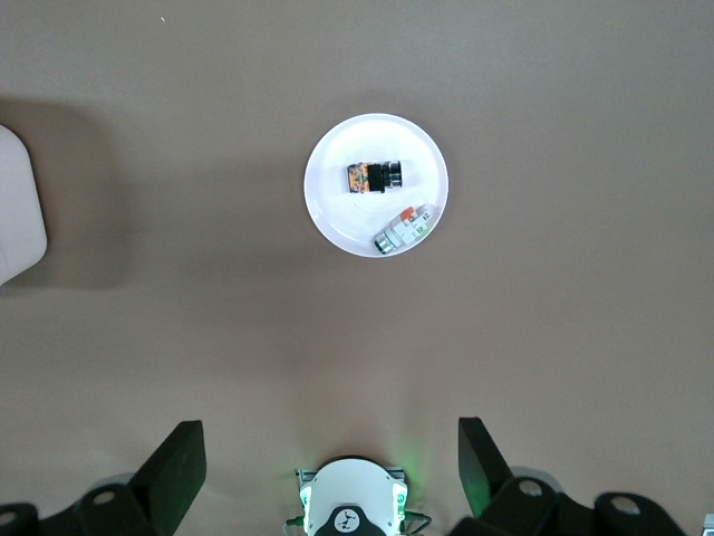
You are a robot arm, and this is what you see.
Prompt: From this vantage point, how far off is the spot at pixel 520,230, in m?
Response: 0.587

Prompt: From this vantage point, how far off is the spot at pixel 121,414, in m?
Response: 0.718

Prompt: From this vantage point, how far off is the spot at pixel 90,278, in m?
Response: 0.628

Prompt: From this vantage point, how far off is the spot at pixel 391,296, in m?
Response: 0.627

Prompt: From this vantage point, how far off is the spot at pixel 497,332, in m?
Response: 0.645

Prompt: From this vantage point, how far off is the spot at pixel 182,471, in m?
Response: 0.131

